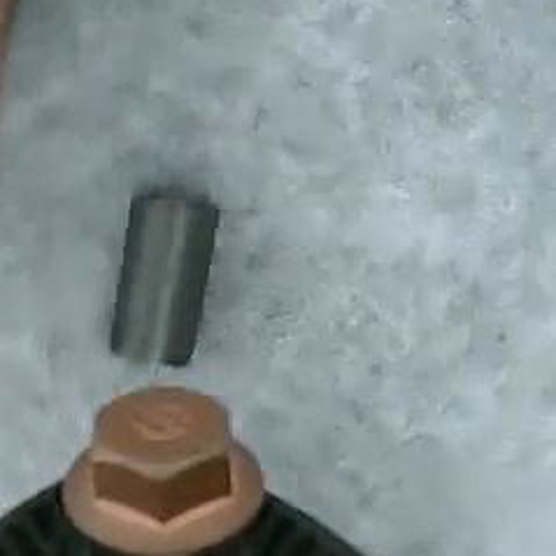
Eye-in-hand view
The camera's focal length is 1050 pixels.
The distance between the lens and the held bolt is 10.6 cm.
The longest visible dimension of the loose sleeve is 3.5 cm.
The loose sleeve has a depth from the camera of 20.9 cm.
